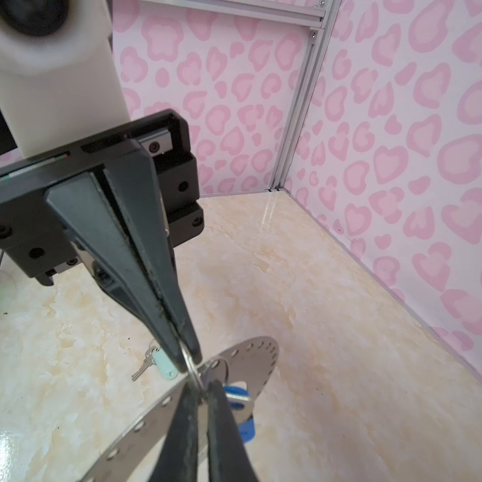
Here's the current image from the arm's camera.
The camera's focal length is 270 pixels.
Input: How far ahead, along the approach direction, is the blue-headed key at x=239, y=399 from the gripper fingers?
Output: 16 millimeters
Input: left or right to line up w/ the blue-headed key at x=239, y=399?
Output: right
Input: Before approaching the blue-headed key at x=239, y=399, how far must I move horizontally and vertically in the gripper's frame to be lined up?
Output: right by 16 millimeters, then down by 24 millimeters
